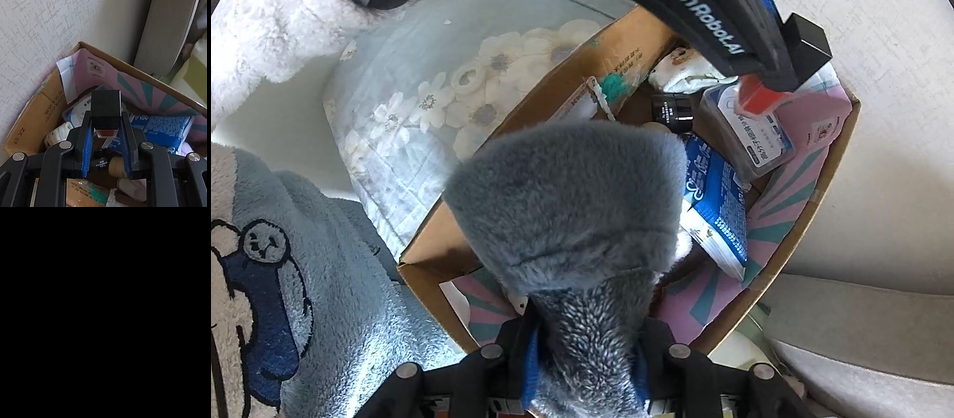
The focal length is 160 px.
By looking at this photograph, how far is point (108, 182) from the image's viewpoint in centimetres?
23.3

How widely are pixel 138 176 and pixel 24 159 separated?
57mm

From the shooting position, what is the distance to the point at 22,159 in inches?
2.61

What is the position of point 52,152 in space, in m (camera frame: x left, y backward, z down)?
(0.025, -0.072, 0.025)

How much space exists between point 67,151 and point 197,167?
0.06 meters

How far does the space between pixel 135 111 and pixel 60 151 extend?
169 mm

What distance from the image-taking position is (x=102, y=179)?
236 millimetres

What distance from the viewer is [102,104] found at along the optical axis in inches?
4.14

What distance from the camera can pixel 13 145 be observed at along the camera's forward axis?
18.4cm

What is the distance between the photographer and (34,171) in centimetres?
6.7

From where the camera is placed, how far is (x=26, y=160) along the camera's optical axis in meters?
0.07

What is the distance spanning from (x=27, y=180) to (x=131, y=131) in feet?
0.21

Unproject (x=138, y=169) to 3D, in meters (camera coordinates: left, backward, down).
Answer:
(-0.017, -0.068, 0.032)

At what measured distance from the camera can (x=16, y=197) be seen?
0.05 metres

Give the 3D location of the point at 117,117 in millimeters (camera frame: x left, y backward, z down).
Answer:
(-9, -104, 10)

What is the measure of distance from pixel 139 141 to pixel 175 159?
24 mm

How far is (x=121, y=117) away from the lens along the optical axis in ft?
0.35

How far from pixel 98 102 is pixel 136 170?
54 millimetres
